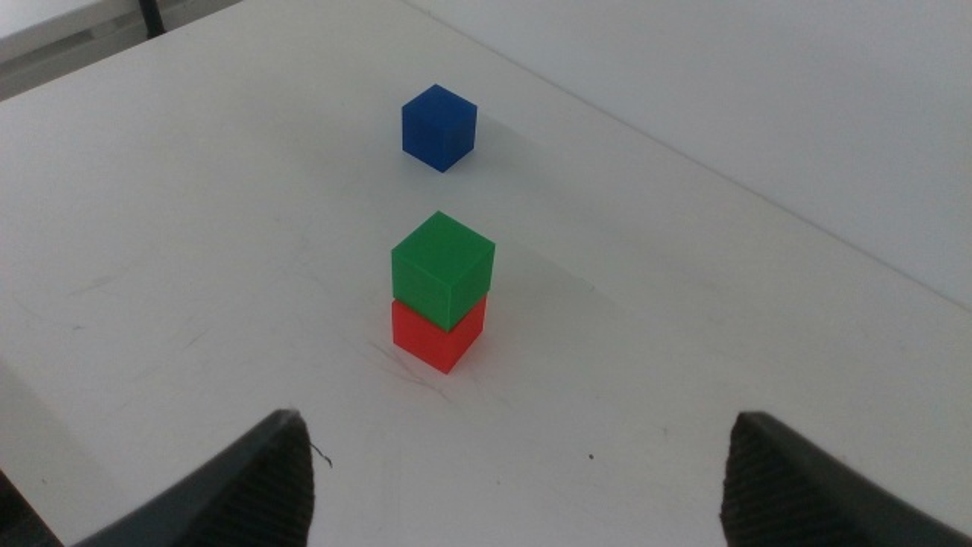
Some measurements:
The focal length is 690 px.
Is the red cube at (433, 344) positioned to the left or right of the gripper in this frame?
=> left
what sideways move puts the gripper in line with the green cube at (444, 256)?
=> left 3.5 cm
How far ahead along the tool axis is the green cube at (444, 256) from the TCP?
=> 32.3 cm
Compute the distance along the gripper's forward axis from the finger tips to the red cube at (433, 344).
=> 35.0 cm
